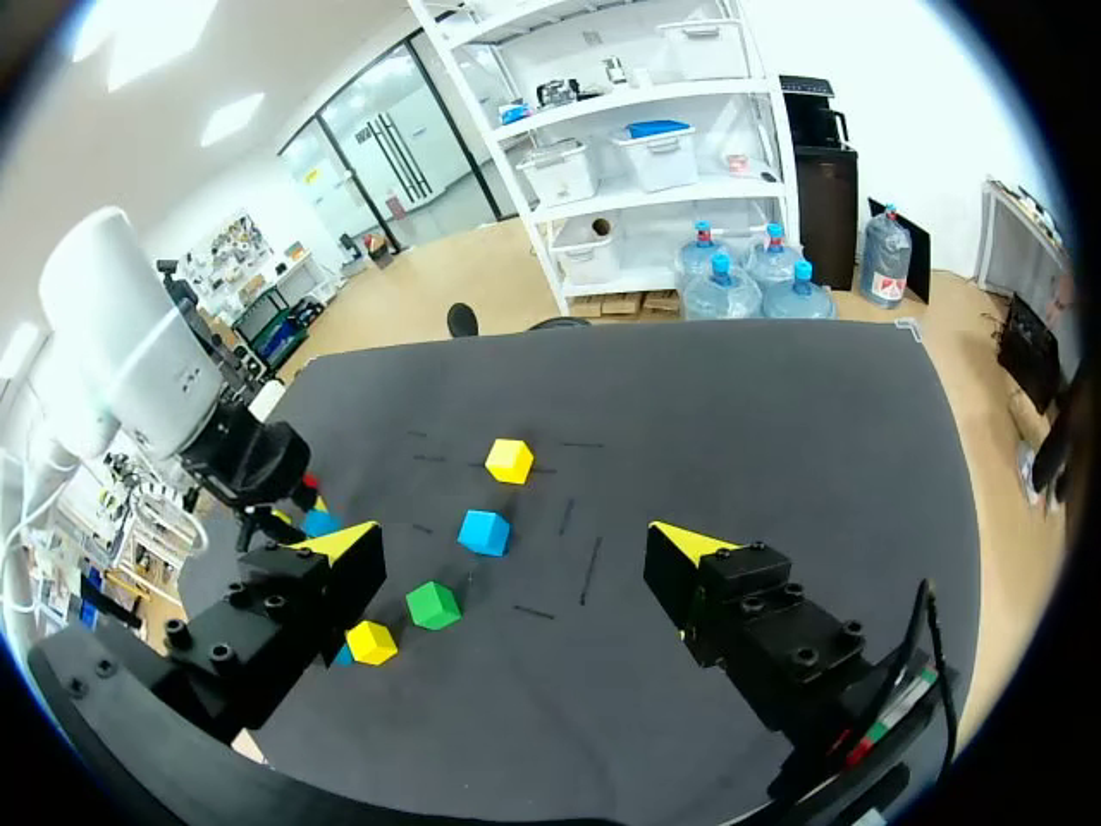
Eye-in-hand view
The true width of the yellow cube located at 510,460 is 38mm.
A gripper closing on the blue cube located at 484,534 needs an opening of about 38mm.
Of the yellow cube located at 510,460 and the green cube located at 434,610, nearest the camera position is the green cube.
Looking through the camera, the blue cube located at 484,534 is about 282mm away.
